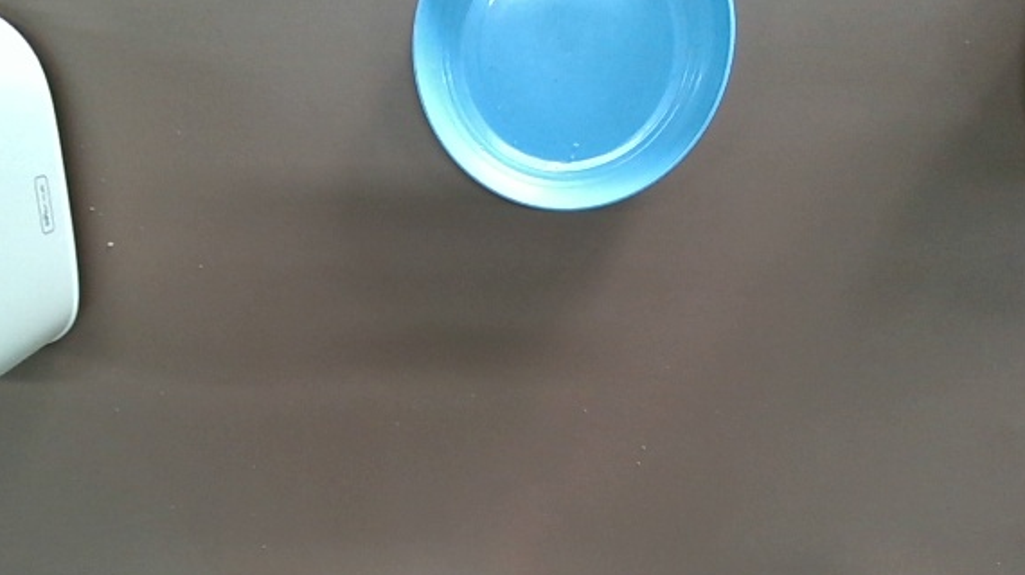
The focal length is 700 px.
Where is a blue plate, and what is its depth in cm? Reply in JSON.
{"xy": [574, 35], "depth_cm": 44.3}
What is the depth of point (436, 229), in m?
0.50
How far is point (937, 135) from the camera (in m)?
0.47
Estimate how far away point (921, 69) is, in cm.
45.4
